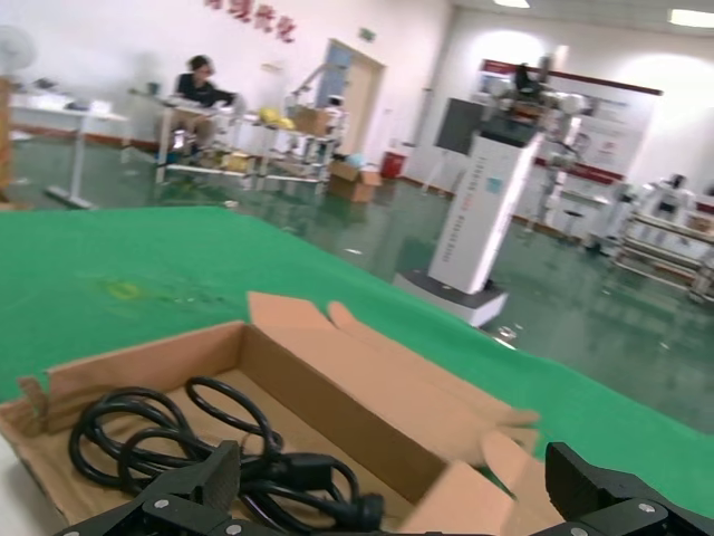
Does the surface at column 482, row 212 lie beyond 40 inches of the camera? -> Yep.
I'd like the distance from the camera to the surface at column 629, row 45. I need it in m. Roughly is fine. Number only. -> 5.48
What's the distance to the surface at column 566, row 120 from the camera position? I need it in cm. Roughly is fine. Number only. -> 242
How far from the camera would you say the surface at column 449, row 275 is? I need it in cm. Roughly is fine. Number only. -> 253
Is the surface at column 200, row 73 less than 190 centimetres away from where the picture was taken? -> Nope.
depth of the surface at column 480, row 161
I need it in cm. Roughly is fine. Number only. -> 235
